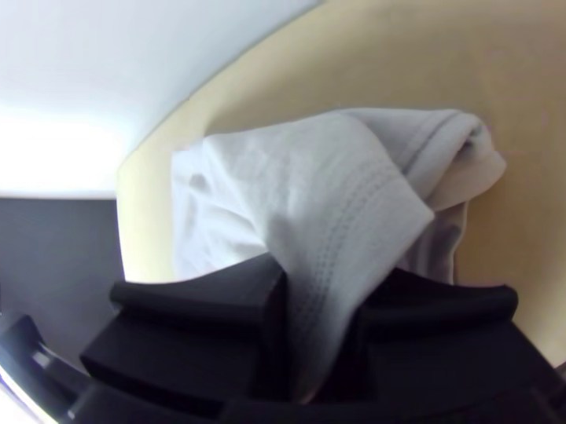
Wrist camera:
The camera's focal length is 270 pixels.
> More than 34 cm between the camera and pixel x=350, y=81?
No.
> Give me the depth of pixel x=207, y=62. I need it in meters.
0.299 m.
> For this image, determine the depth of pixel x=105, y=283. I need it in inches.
58.3 in.
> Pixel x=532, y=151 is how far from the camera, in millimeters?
90 mm.
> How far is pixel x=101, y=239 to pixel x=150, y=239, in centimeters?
140.5 cm.
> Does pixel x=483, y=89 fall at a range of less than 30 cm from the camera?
Yes.
